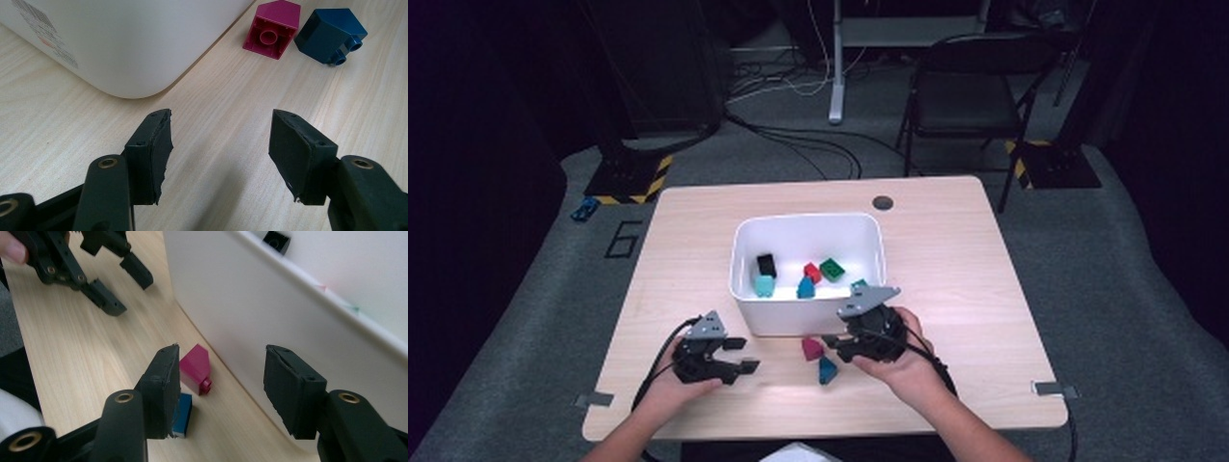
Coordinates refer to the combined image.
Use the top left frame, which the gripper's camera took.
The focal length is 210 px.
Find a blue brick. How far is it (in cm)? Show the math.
Location: (329, 35)
Edge pixels: (308, 19), (354, 50)
Size in the image = √((354 - 308)² + (50 - 19)²) = 55 px
Physical size ≈ 4.3 cm
Depth = focal length · physical size / size in the image = 210 · 4.3 / 55 = 16.4 cm
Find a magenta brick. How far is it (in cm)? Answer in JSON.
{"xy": [273, 30], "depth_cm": 15.1}
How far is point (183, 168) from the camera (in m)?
0.122
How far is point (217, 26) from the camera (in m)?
0.145
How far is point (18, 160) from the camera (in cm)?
11.3
